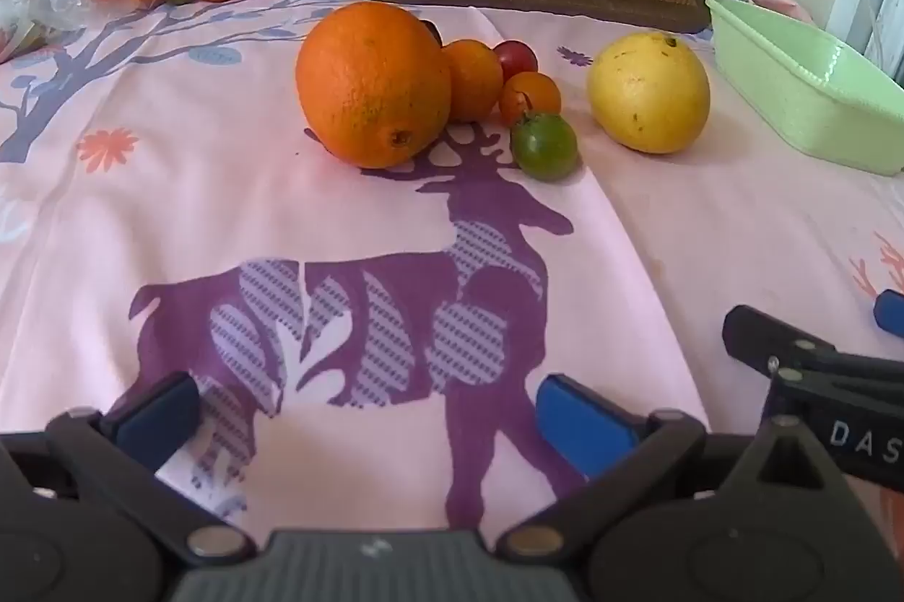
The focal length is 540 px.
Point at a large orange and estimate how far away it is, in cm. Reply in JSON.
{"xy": [371, 73], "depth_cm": 18.4}
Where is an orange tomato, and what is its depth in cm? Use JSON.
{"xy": [528, 89], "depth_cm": 23.5}
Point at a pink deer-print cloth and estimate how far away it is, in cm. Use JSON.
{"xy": [118, 206], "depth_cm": 20.7}
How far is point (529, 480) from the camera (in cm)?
13.4
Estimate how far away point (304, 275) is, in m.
0.183
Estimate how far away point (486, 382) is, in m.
0.156
